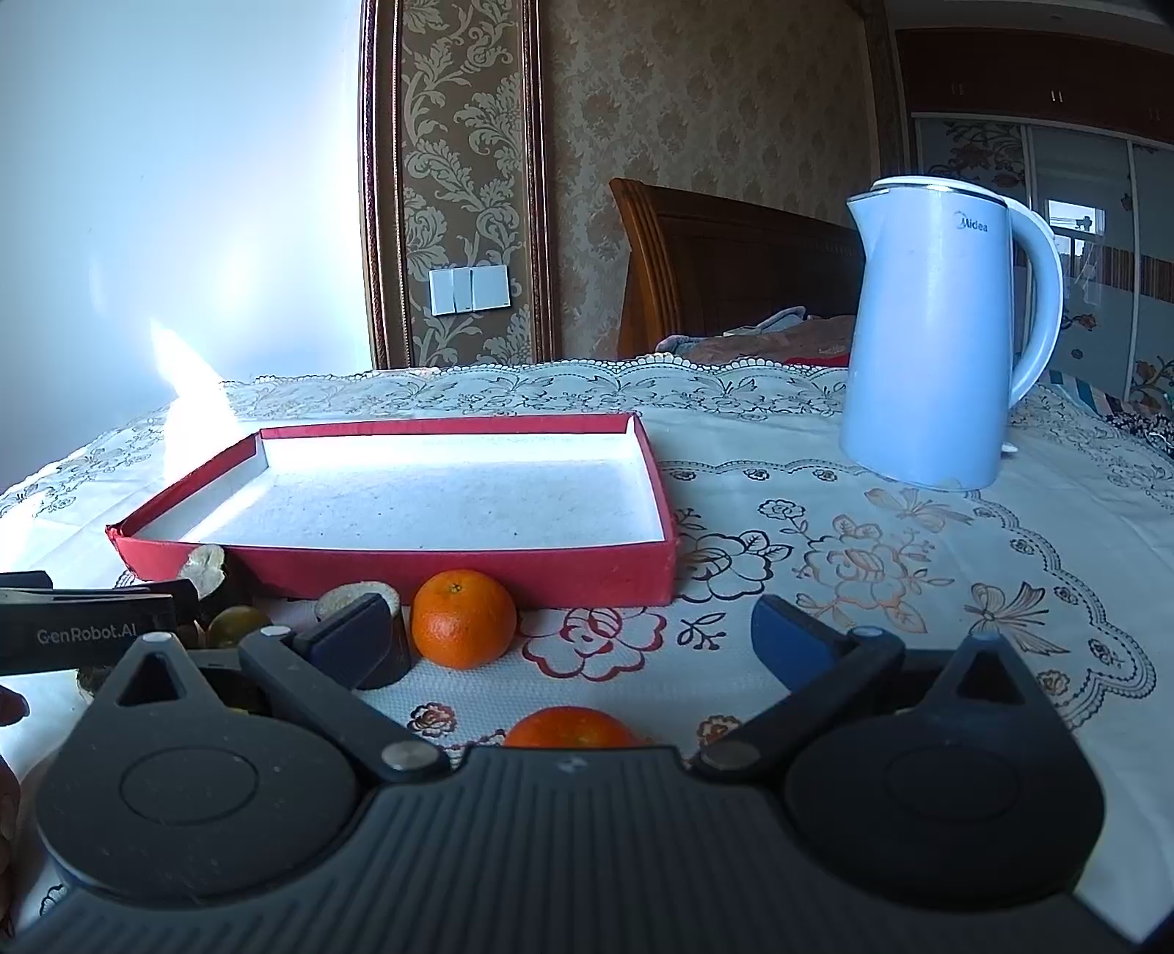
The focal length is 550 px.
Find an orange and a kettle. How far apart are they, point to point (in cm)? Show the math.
Orange: at (461, 618), depth ≈ 19.9 cm
Kettle: at (938, 330), depth ≈ 31.8 cm
Gap in the image plane ≈ 34.1 cm
Depth gap = 31.8 - 19.9 = 11.9 cm
Total distance = √(gap in the image plane² + depth gap²) = √(34.1² + 11.9²) = 36.1 cm
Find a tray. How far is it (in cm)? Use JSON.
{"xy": [440, 495], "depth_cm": 35.4}
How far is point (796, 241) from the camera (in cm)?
168.3
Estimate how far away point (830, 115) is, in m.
1.799
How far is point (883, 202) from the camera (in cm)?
32.1
